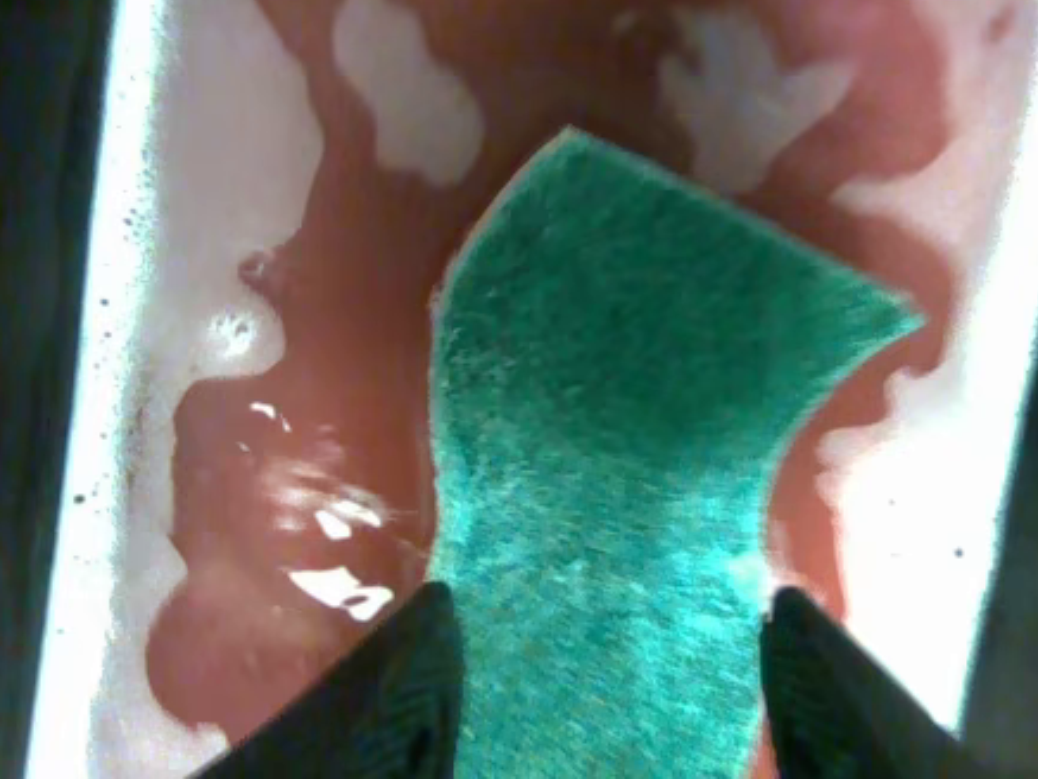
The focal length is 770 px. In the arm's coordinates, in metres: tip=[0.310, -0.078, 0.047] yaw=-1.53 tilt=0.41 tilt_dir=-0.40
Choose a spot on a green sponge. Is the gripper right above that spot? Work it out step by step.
Green sponge: at (656, 331)
Where the gripper would land: (572, 544)
Gap right in the picture ≈ 0.012 m
Gap up in the picture ≈ 0.036 m
Picture right, in the arm's axes = (cos(yaw), sin(yaw)) = (cos(-1.53), sin(-1.53)) = (0.041, -0.999)
Picture up, in the arm's axes = (-sin(yaw), cos(yaw)) = (0.999, 0.041)
Move = gap right * picture right + gap up * picture up = 0.012 * (0.041, -0.999) + 0.036 * (0.999, 0.041) = (0.036, -0.011) m
New position = tip + move = (0.310, -0.078) + (0.036, -0.011) = (0.346, -0.089) m
Distance to move = sqrt(0.036^2 + (-0.011)^2) = 0.038 m
Lined up (within 0.02 m)? 0.038 >= 0.02, so no
